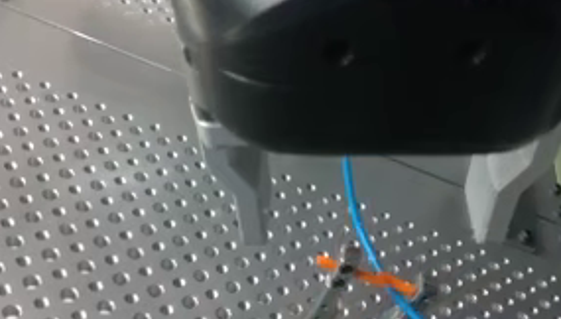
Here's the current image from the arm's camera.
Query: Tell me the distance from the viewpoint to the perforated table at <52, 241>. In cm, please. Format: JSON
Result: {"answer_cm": 34.8}
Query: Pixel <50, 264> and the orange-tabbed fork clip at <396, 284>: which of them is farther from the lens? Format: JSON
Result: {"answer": "pixel <50, 264>"}
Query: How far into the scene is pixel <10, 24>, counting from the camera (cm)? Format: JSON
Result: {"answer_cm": 47.6}
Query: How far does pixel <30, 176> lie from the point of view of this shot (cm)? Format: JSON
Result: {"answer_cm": 37.7}
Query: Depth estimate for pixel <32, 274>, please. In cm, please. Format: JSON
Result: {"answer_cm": 32.9}
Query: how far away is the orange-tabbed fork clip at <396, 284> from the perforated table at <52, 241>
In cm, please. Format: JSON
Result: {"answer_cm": 23.5}
